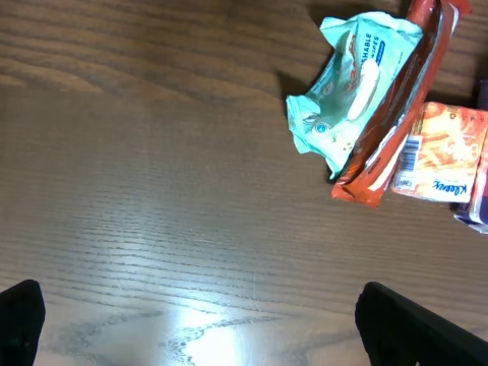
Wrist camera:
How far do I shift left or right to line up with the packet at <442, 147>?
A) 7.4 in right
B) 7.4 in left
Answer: A
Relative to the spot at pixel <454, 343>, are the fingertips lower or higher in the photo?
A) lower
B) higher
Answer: B
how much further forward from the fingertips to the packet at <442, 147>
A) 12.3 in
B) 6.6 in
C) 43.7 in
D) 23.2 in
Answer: B
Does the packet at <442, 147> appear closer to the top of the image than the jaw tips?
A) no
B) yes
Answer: B
